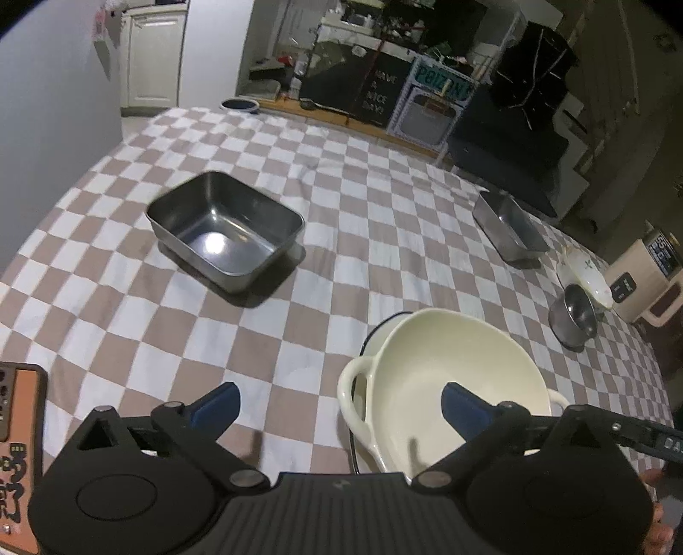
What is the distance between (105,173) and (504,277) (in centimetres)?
57.6

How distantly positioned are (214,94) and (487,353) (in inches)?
86.06

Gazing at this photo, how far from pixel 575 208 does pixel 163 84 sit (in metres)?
3.539

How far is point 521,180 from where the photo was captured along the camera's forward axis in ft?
5.465

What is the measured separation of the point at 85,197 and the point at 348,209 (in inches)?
13.51

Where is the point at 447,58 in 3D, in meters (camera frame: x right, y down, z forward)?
(0.638, -1.512, 1.378)

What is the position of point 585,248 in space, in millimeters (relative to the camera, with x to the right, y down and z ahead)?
(624, -159, 624)

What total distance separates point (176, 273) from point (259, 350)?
4.39 inches

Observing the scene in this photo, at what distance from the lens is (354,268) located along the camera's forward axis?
33.5cm

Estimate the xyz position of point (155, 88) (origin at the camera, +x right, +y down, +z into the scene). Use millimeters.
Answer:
(-1285, -1545, 1517)

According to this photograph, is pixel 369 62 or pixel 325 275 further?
pixel 369 62

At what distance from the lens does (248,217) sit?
1.028 ft

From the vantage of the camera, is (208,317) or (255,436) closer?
(255,436)

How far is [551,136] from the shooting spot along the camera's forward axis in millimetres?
1486

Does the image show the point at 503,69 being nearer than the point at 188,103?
Yes

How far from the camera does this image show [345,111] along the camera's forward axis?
5.718ft

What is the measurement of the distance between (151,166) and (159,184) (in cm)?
5.0

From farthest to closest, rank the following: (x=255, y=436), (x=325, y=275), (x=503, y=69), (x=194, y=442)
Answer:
1. (x=503, y=69)
2. (x=325, y=275)
3. (x=255, y=436)
4. (x=194, y=442)

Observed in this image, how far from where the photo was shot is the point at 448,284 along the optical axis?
36.5cm

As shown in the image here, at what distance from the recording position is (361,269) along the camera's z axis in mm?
337

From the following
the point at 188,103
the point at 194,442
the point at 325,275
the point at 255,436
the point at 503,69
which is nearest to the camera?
the point at 194,442

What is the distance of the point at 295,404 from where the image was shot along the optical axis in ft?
0.773

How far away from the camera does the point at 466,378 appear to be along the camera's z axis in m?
0.253
